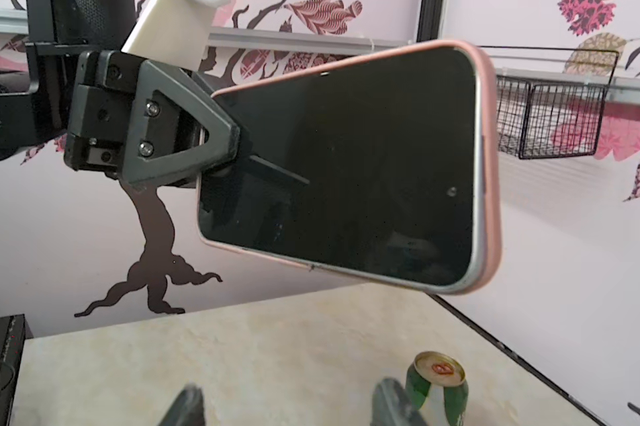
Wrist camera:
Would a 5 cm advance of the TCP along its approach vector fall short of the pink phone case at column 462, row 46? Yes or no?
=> yes
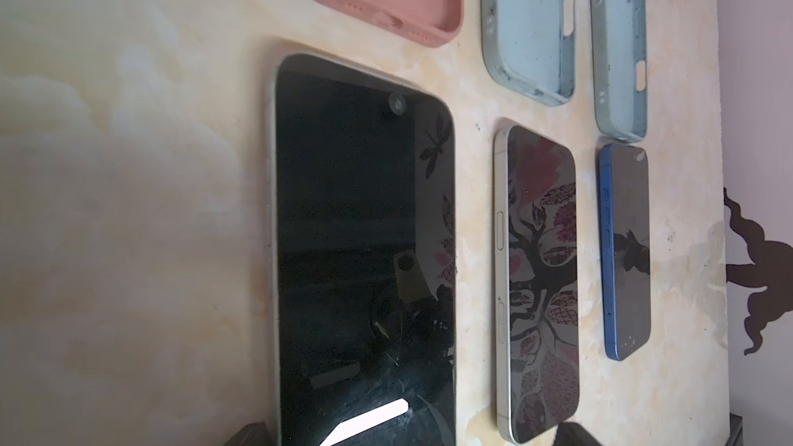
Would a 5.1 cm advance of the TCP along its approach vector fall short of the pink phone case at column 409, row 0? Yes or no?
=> yes
